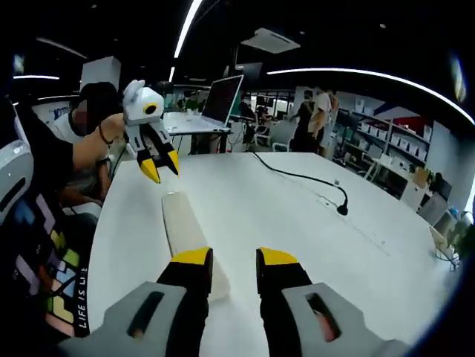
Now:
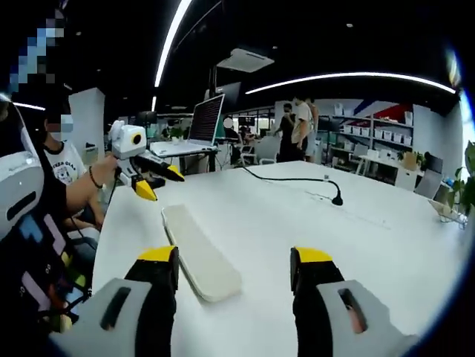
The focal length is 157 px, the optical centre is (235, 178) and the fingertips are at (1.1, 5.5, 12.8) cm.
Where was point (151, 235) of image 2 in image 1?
[149, 222]
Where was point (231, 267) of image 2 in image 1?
[219, 268]
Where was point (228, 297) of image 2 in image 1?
[215, 300]
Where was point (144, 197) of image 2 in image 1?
[148, 176]
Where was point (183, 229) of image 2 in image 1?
[180, 220]
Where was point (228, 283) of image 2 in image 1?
[216, 286]
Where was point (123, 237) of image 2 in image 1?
[122, 221]
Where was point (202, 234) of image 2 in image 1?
[199, 228]
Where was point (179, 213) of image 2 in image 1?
[179, 202]
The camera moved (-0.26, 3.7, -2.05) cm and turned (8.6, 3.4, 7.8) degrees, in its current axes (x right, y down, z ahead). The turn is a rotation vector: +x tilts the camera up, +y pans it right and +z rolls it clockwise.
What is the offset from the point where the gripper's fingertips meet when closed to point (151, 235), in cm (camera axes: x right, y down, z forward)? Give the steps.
Match in image 1: (149, 222)
Lens distortion: significant, but it mostly cancels in the depth
With the camera's turn undone = (149, 222) rotated by (-8.6, -3.4, -7.8) degrees = (140, 264)
Disparity in y = 264 − 235 = 29 px
Pixels from centre = 264 − 178 = 86 px
Depth = (focal length × move down − pixels from centre × move ahead) / disparity = (157 × 3.7 − 86 × (-2.05)) / 29 = (580.9 − (-176.3)) / 29 = 757.2 / 29 = 26.1 cm
Right of the camera ≈ -16.6 cm
Down from the camera ≈ 11.2 cm
From the fingertips = (right, down, depth) − fingertips = (-16.6, 11.2, 26.1) − (1.1, 5.5, 12.8) = (-17.7, 5.7, 13.3) cm
Would the fingertips close on that exact spot? no
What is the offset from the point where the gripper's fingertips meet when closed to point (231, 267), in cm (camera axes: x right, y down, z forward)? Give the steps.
Match in image 1: (219, 268)
Lens distortion: too large to triangulate
Estimated depth ≈ 17.2 cm
Right of the camera ≈ -0.6 cm
Down from the camera ≈ 11.0 cm
From the fingertips = (right, down, depth) − fingertips = (-0.6, 11.0, 17.2) − (1.1, 5.5, 12.8) = (-1.7, 5.5, 4.4) cm
Would the fingertips close on that exact spot? no
